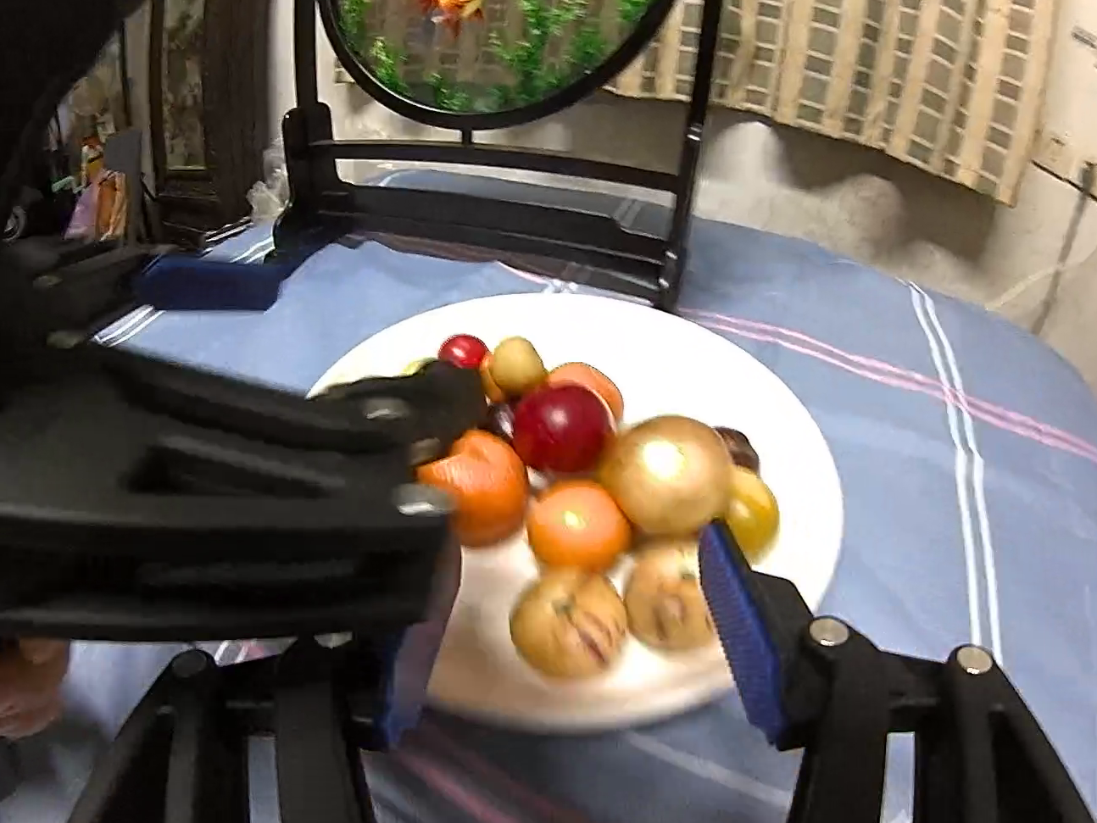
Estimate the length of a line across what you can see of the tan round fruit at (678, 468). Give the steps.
True span ≈ 4.4 cm
Edge pixels: (621, 508), (720, 440)
Apparent span = √((720 - 621)² + (508 - 440)²) = 120 px
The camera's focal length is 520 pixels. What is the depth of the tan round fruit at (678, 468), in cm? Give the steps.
Distance = focal length × true span / apparent span = 520 × 4.4 / 120 = 19.1 cm
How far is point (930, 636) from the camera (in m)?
0.18
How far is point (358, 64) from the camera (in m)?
0.33
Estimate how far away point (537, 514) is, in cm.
19.2
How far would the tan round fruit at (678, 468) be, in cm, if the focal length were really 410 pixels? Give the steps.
Distance = focal length × true span / apparent span = 410 × 4.4 / 120 = 15.0 cm
